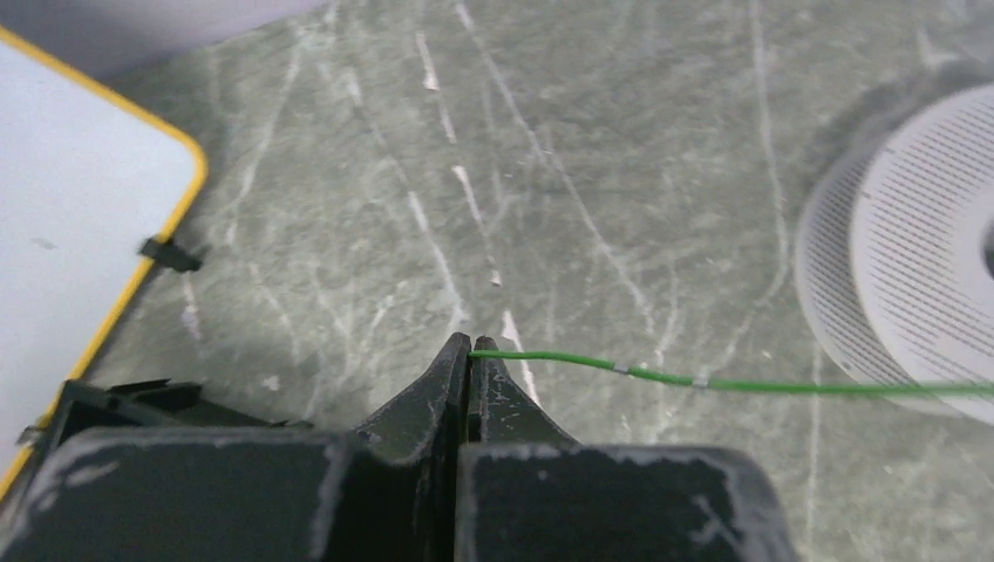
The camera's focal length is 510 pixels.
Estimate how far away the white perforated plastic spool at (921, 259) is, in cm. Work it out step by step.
Actual size ≈ 15.5 cm
Edge pixels: (921, 112), (921, 381)
Size in pixels = 381 - 112 = 269 px
Depth = focal length · actual size / size in pixels = 510 · 15.5 / 269 = 29.4 cm
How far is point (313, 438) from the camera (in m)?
0.035
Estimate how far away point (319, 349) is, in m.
0.369
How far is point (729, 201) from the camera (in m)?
0.360
